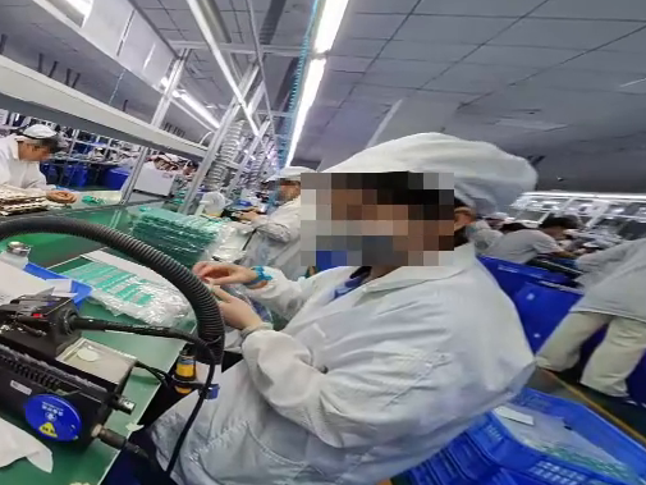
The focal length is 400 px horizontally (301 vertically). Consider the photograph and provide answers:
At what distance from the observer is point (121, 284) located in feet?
2.677

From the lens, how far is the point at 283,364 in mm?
784

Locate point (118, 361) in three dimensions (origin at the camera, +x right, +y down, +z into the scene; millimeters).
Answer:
(-169, 166, 402)

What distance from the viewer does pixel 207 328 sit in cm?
47.9

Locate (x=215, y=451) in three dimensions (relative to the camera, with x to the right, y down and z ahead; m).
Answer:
(-0.151, 0.525, 0.819)

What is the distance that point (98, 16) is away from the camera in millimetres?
1196

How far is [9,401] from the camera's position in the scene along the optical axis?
331 millimetres

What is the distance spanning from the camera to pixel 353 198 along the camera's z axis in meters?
1.346

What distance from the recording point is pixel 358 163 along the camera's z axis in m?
0.765

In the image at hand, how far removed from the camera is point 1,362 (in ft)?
1.091

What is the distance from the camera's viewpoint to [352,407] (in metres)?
0.727

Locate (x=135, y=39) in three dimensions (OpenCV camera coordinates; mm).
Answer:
(-574, -1048, 1537)
